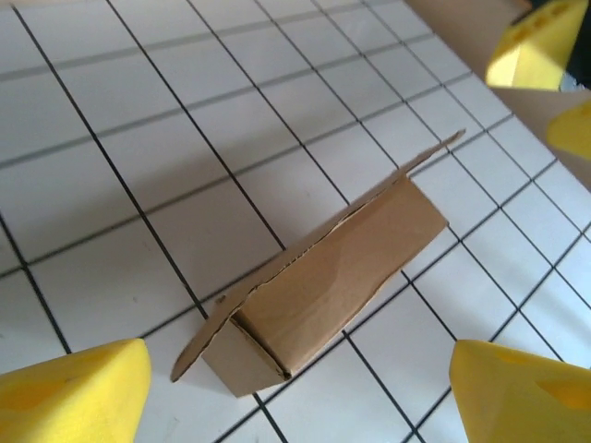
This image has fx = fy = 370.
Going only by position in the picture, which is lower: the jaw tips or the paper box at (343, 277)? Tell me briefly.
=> The jaw tips are lower in the picture.
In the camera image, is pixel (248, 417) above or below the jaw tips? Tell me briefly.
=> Pixel (248, 417) appears below the jaw tips in the camera image.
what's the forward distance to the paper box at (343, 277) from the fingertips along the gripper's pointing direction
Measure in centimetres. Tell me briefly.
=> Still 9.5 centimetres.
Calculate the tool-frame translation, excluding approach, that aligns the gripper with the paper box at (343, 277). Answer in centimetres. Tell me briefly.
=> It's 2.4 centimetres right and 4.1 centimetres down.
